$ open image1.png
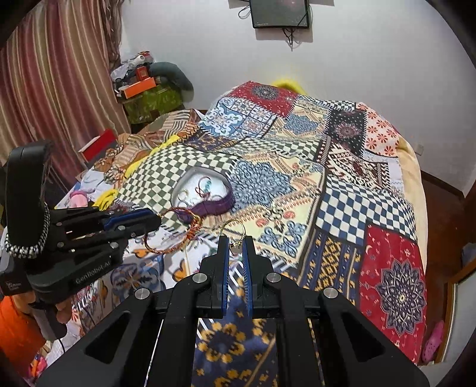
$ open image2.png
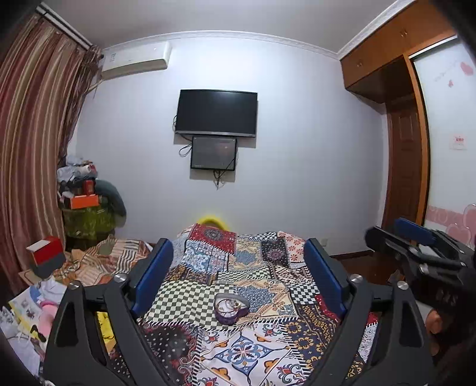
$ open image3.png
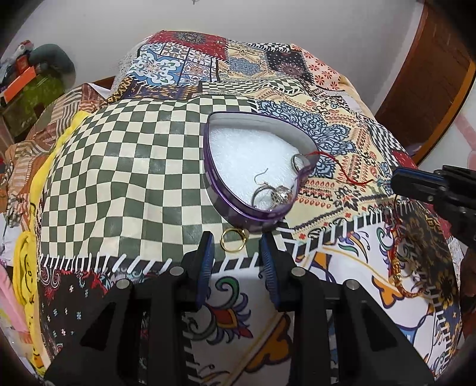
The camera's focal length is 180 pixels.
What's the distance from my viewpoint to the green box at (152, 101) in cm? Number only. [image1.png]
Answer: 133.1
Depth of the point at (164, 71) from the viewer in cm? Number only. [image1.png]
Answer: 123.5
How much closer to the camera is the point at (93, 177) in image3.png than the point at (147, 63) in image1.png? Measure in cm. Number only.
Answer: 104.5
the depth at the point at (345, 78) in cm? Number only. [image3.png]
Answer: 51.0
